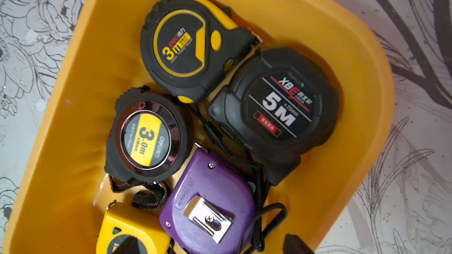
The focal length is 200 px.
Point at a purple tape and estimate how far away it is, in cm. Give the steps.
Location: (205, 206)
Edge pixels: (188, 250), (232, 170)
Apparent span = sqrt((232 - 188)^2 + (250 - 170)^2) = 91 px
Physical span: about 6.4 cm
Depth = focal length * physical span / apparent span = 200 * 6.4 / 91 = 14.1 cm
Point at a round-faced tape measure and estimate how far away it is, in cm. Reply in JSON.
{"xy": [146, 141], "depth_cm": 13.7}
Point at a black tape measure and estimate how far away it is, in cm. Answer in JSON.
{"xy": [280, 106], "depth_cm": 12.1}
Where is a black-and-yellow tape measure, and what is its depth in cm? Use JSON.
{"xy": [187, 46], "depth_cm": 12.8}
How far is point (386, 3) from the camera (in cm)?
14.5
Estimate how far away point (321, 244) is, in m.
0.174
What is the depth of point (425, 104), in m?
0.151
